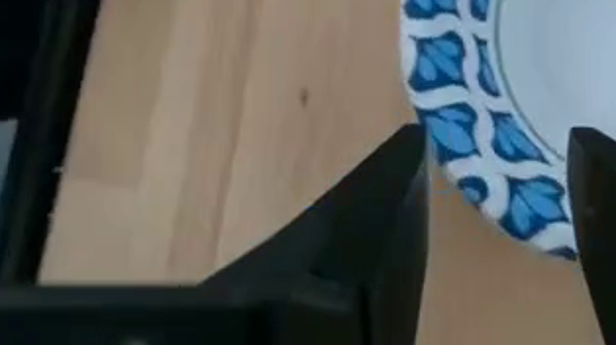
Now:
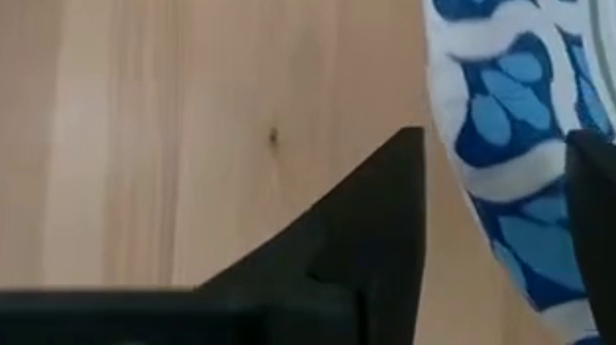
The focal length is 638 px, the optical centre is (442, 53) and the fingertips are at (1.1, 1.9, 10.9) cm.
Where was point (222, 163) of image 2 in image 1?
[270, 111]
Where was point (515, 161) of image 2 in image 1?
[437, 90]
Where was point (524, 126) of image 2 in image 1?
[445, 75]
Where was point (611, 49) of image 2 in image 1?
[503, 49]
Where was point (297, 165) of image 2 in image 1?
[318, 113]
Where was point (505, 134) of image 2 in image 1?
[433, 75]
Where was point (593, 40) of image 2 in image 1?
[494, 43]
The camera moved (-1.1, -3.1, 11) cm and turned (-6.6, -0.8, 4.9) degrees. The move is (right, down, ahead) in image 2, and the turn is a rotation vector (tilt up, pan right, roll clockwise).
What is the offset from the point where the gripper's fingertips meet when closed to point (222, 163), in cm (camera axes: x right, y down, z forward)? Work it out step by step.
In image 1: (270, 111)
Lens distortion: small
Corrected for the turn = (270, 111) rotated by (6.6, 0.8, -4.9) degrees = (283, 51)
Disparity in y = 51 − 163 = -112 px
Pixels from centre = 51 − 53 = -2 px
Depth = (focal length × move down − pixels from centre × move ahead) ÷ disparity = (638 × (-3.1) − (-2) × 11) ÷ (-112) = (-1977.8 − (-22)) ÷ (-112) = -1955.8 ÷ (-112) = 17.5 cm
Right of the camera = (x − centre x) × depth ÷ focal length = (222 − 442) × 17.5 ÷ 638 = -6.0 cm
Down from the camera = (y − centre y) × depth ÷ focal length = (163 − 53) × 17.5 ÷ 638 = 3.0 cm
From the fingertips = (right, down, depth) − fingertips = (-6.0, 3.0, 17.5) − (1.1, 1.9, 10.9) = (-7.1, 1.1, 6.6) cm
Between the fingers? no
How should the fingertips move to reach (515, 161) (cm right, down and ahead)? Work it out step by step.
In image 1: (437, 90)
Lens distortion: small
Corrected for the turn = (437, 90) rotated by (6.6, 0.8, -4.9) degrees = (446, 16)
Disparity in y = 16 − 161 = -145 px
Pixels from centre = 16 − 53 = -37 px
Depth = (focal length × move down − pixels from centre × move ahead) ÷ disparity = (638 × (-3.1) − (-37) × 11) ÷ (-145) = (-1977.8 − (-407)) ÷ (-145) = -1570.8 ÷ (-145) = 10.8 cm
Right of the camera = (x − centre x) × depth ÷ focal length = (515 − 442) × 10.8 ÷ 638 = 1.2 cm
Down from the camera = (y − centre y) × depth ÷ focal length = (161 − 53) × 10.8 ÷ 638 = 1.8 cm
From the fingertips = (right, down, depth) − fingertips = (1.2, 1.8, 10.8) − (1.1, 1.9, 10.9) = (0.1, -0.1, -0.1) cm
Between the fingers? yes
